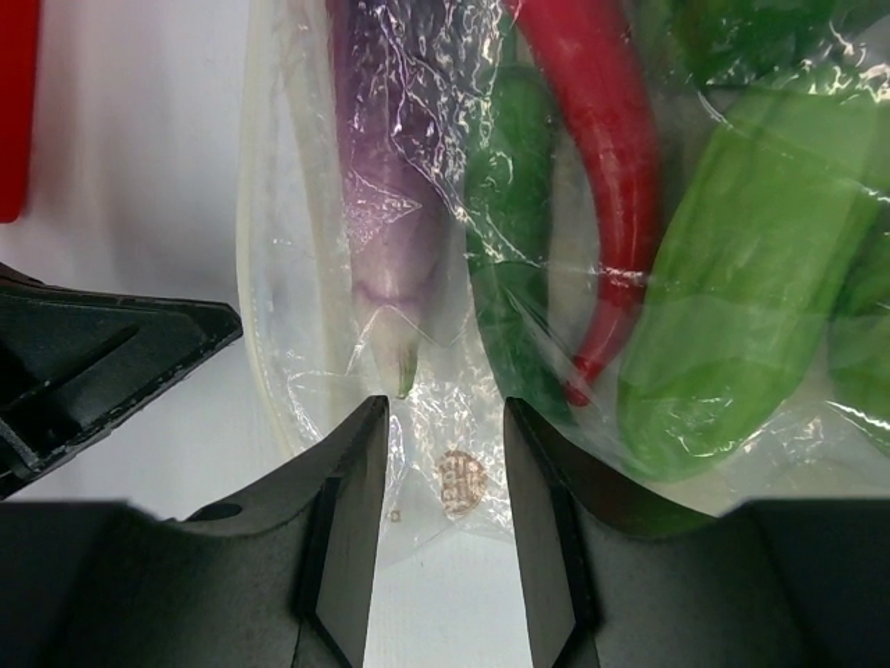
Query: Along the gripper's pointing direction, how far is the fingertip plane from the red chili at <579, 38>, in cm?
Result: 8.7 centimetres
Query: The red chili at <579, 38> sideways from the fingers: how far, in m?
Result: right 0.040 metres
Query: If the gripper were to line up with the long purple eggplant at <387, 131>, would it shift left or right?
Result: left
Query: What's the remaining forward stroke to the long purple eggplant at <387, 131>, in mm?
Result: 83 millimetres
